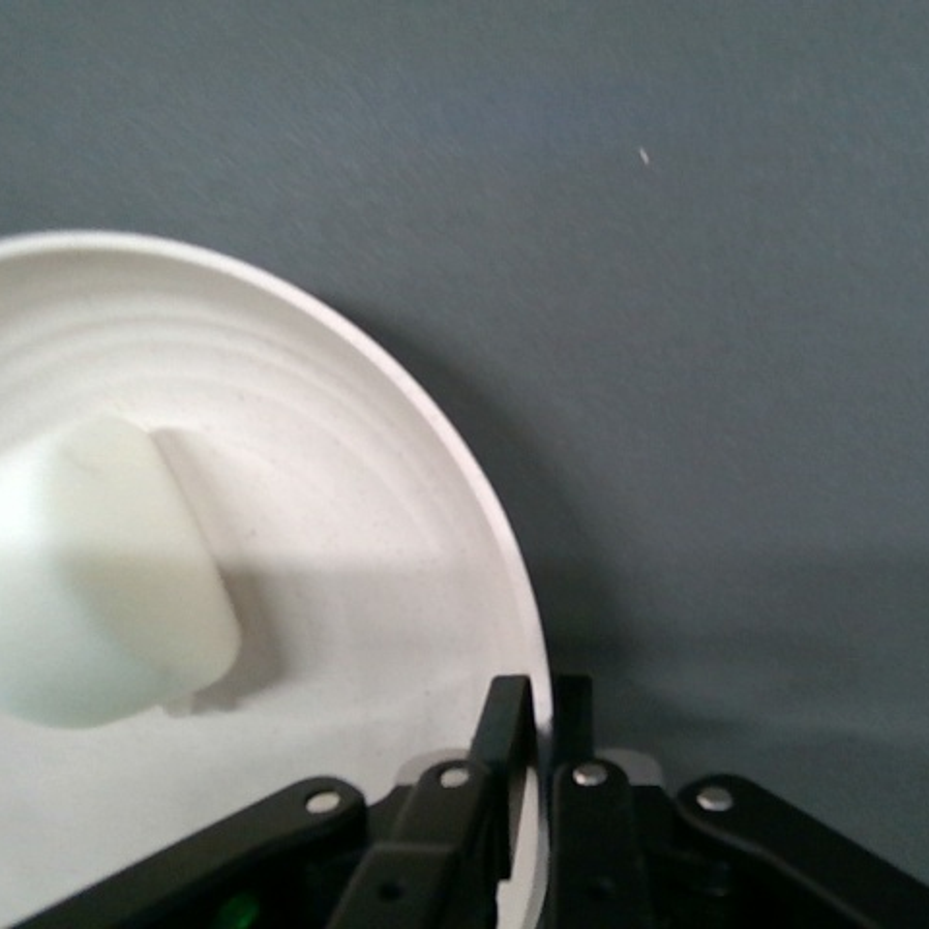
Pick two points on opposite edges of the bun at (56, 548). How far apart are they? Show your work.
Real span ≈ 6.2 cm
Endpoints: (18, 449), (121, 718)
Span in pixels = √((121 - 18)² + (718 - 449)²) = 288 px
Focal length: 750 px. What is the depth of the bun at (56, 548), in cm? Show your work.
Depth = focal length × real span / span in pixels = 750 × 6.2 / 288 = 16.1 cm
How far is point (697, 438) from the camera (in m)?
0.16
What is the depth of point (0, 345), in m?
0.17
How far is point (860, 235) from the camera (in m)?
0.15
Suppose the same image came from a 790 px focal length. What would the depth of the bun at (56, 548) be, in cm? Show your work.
Depth = focal length × real span / span in pixels = 790 × 6.2 / 288 = 17.0 cm
